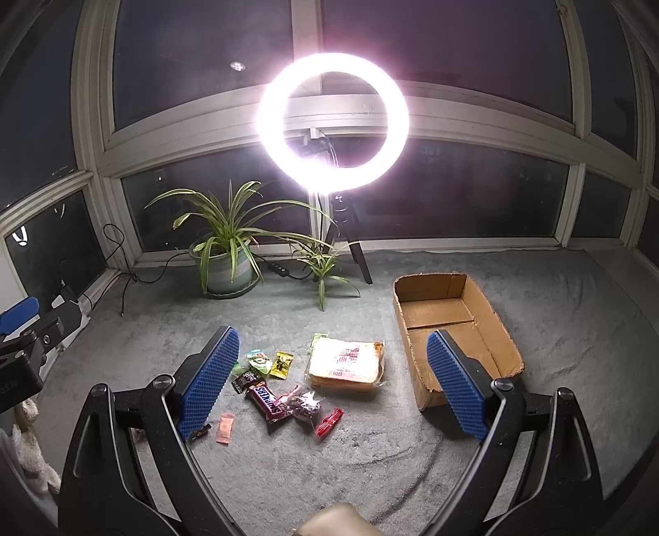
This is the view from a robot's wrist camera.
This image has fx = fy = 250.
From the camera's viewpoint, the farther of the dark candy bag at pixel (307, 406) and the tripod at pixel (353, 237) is the tripod.
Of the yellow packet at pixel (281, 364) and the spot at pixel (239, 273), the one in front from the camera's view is the yellow packet at pixel (281, 364).
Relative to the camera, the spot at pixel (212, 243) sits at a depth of 48.9 cm.
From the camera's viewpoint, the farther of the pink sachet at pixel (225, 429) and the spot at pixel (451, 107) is the spot at pixel (451, 107).
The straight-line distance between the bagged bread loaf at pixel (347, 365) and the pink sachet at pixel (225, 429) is 20.9 cm.
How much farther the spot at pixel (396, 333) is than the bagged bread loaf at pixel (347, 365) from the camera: 8.8 cm.
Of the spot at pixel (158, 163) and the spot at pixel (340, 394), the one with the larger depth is the spot at pixel (158, 163).
